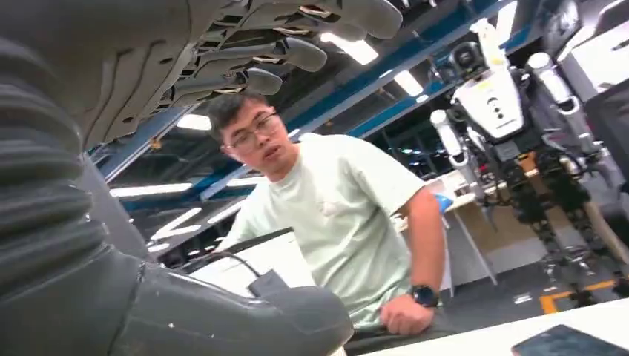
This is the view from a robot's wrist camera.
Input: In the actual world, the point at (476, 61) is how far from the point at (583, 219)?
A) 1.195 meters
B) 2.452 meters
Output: A)
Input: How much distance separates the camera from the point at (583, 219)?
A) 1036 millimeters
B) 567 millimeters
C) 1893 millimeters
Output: C)
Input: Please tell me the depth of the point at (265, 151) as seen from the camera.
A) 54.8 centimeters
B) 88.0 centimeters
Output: B)
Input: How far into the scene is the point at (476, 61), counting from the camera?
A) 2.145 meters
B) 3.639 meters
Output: A)
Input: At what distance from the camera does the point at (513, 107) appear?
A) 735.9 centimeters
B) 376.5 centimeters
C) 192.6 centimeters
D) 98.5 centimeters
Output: C)
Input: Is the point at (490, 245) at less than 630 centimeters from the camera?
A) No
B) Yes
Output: B)
